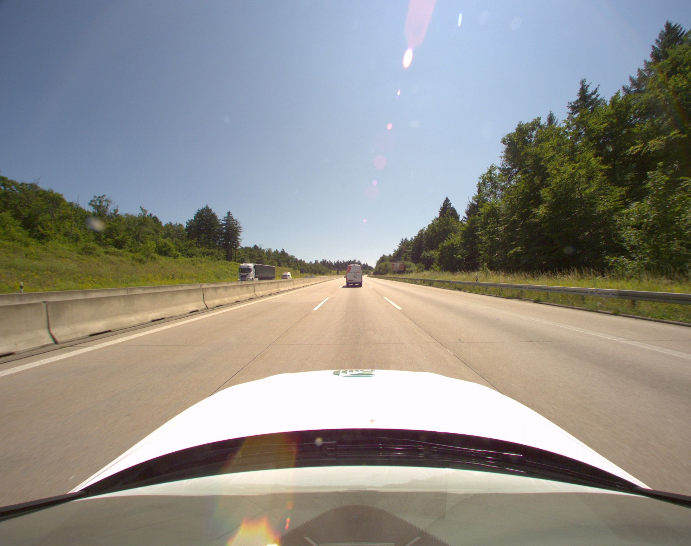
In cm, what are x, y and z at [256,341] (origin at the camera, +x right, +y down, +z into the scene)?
(-210, 156, 579)

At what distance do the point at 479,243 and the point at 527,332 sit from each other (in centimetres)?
5249

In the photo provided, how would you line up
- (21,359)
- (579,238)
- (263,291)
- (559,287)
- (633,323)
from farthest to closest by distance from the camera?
(579,238)
(263,291)
(559,287)
(633,323)
(21,359)

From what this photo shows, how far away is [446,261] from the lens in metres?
54.9

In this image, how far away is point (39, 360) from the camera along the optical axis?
4.71 m

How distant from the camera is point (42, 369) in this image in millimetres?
4275

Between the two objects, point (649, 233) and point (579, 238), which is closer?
point (649, 233)

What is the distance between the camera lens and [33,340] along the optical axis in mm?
5548

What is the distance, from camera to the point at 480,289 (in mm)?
18995

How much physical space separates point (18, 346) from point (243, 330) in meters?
4.23

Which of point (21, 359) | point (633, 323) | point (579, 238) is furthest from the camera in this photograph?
point (579, 238)

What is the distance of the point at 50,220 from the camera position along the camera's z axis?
6384 centimetres

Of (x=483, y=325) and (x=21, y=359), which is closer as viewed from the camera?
(x=21, y=359)

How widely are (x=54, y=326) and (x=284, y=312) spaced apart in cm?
609

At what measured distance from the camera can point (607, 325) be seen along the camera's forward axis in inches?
273

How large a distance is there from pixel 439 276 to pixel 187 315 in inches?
1130

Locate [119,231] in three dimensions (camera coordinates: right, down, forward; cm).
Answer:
(-5846, -988, 6534)

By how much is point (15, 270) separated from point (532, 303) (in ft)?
145

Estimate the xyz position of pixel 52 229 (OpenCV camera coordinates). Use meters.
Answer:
(-67.21, -9.26, 58.40)

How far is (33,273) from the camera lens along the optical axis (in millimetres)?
26904

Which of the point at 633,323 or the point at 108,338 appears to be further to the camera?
the point at 633,323

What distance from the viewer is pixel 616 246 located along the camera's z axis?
18964mm

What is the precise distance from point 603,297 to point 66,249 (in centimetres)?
5426
